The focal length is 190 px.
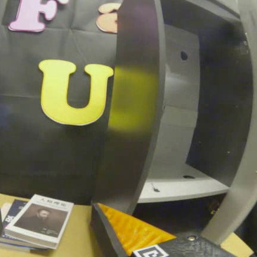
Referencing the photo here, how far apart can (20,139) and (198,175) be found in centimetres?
86.3

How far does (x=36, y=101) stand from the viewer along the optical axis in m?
0.85

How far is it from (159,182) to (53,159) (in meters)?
0.58

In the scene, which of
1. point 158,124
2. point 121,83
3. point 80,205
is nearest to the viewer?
point 158,124

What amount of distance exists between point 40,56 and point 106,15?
0.51 meters

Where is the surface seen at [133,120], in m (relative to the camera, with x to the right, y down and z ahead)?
(0.016, -0.024, 0.546)

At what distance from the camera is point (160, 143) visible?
2.781 feet

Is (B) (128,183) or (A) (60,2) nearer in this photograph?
(B) (128,183)

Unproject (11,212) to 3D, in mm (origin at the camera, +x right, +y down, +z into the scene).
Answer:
(-439, 416, 601)

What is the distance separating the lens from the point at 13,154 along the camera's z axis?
2.713 ft

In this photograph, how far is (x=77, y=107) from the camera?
94.2 centimetres

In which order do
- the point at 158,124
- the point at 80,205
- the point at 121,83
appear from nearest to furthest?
1. the point at 158,124
2. the point at 121,83
3. the point at 80,205

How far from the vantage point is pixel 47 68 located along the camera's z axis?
2.798ft

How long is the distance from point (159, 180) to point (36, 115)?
674 millimetres

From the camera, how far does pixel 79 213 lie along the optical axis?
87.9cm

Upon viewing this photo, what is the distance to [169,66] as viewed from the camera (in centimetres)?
81.6

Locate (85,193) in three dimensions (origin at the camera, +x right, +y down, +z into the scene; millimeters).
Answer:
(-219, 423, 1008)

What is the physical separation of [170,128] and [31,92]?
70.1 cm

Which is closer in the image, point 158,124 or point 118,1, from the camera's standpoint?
point 158,124

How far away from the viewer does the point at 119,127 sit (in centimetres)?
66.4

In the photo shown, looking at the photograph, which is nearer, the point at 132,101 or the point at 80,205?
the point at 132,101

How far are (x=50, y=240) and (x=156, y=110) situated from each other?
0.57 metres

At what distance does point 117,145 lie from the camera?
0.67 meters
